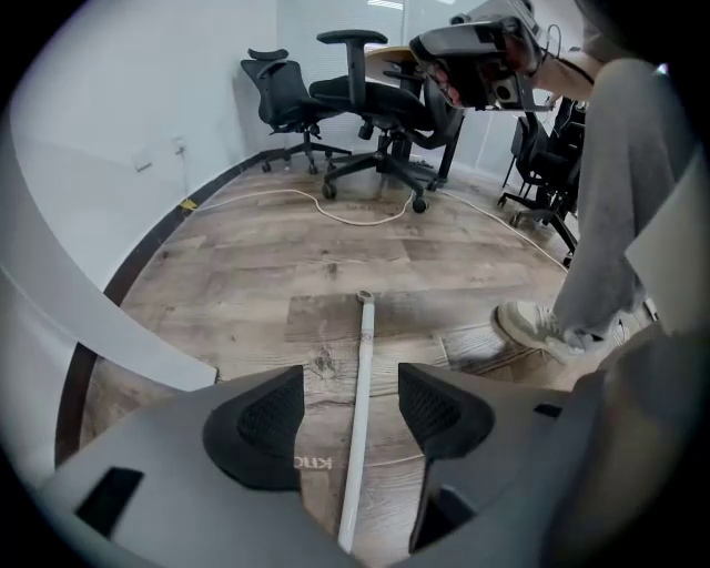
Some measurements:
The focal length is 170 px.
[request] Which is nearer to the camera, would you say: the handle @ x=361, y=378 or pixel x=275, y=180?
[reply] The handle @ x=361, y=378 sits closer.
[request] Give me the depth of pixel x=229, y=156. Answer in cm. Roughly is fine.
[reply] That's 87 cm.
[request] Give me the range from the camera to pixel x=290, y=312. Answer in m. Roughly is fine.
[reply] The depth is 0.31 m.
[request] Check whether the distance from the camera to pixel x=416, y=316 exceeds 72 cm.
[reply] no
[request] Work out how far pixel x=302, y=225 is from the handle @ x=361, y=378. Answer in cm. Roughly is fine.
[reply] Around 48 cm, point to point.
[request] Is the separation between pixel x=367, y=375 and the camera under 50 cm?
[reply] yes
